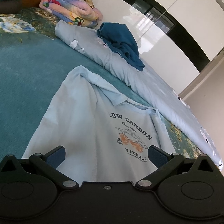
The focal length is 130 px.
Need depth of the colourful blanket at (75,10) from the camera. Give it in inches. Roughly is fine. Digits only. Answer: 26
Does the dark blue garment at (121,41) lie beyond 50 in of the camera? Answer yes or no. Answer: no
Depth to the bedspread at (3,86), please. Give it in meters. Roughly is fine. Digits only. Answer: 0.15
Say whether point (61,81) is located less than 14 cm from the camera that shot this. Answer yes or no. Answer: no
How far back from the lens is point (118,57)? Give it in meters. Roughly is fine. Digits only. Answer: 0.50
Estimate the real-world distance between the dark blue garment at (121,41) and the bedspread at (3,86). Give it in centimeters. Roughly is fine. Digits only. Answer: 59
